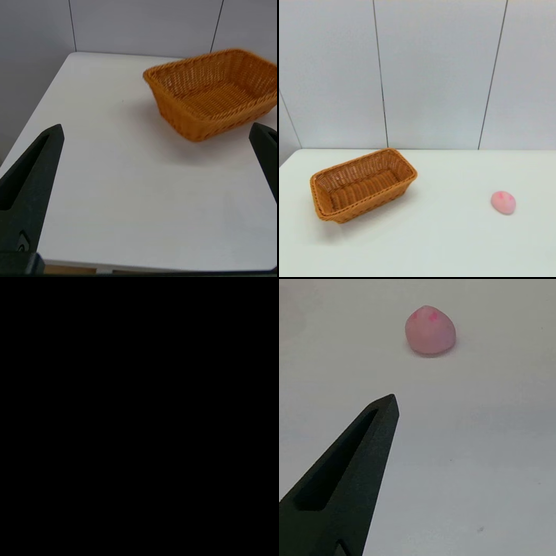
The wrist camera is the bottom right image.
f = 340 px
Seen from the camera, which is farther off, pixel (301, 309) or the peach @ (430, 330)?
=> pixel (301, 309)
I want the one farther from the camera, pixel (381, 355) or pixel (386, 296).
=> pixel (386, 296)
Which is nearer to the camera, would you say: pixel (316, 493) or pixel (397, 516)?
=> pixel (316, 493)
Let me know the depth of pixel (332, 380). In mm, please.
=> approximately 439 mm
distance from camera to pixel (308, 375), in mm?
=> approximately 454 mm
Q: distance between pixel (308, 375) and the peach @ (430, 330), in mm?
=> approximately 157 mm
